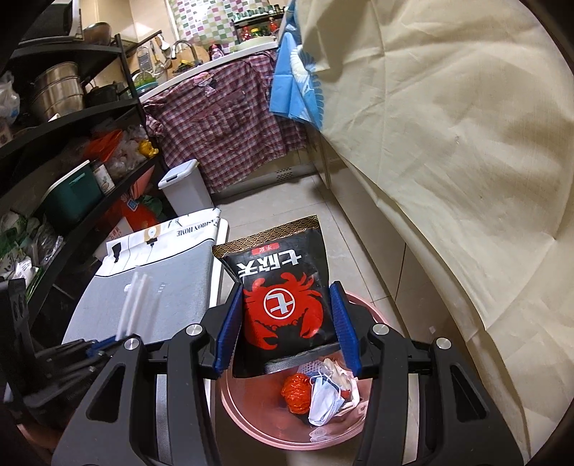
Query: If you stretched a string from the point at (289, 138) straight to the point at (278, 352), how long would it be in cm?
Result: Taking depth into account, the point at (289, 138) and the point at (278, 352) are 114.1 cm apart.
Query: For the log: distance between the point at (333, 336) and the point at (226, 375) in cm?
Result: A straight line from the point at (333, 336) to the point at (226, 375) would be 24.5 cm long.
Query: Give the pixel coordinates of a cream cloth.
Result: (448, 143)
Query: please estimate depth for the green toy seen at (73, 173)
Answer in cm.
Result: This photo doesn't show any green toy.
